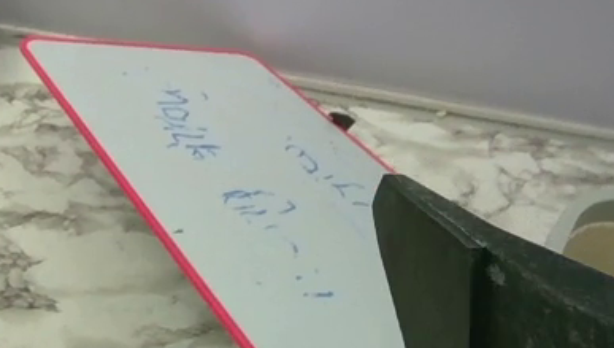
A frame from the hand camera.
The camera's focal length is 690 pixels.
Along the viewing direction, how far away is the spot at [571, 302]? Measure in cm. 8.5
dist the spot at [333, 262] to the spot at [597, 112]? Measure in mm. 426
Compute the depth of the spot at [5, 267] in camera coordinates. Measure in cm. 61.7
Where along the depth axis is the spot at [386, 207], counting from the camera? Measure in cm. 14.9
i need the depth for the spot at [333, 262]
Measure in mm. 502
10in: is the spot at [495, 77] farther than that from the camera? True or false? True.
